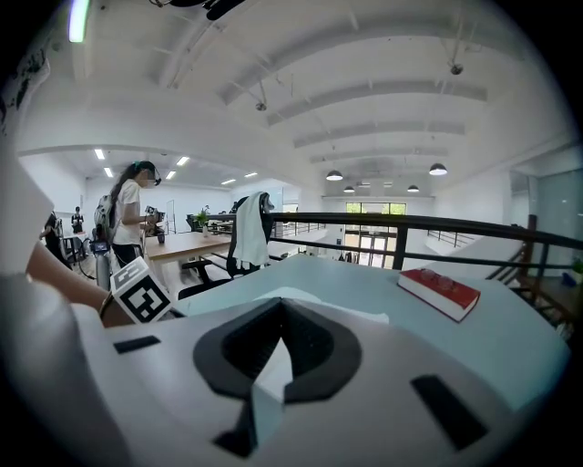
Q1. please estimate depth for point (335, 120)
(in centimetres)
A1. 310.8 centimetres

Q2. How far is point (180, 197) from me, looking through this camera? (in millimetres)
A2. 4810 millimetres

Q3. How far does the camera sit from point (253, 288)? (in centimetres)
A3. 46.2 centimetres

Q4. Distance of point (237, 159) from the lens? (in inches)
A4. 114.2 inches

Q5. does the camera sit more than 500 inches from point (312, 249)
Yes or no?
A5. no

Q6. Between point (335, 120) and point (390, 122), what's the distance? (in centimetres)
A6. 157.4 centimetres

